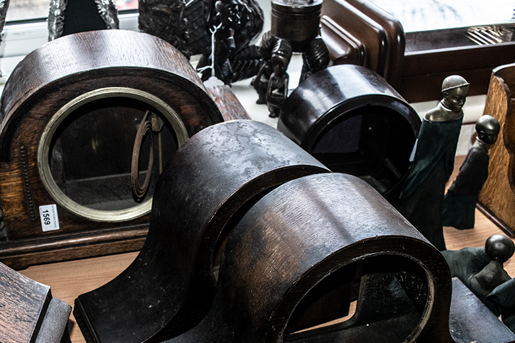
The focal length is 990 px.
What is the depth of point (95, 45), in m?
1.182
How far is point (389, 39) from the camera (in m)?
1.326
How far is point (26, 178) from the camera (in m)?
1.198
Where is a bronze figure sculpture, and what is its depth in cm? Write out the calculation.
Position in the image: (434, 161)
Opposite edges: (419, 230), (453, 76)
Apparent size = sqrt((453 - 419)^2 + (230 - 76)^2) = 158 px
Physical size: about 18.9 cm
Distance = focal length * physical size / apparent size = 990 * 18.9 / 158 = 118.4 cm
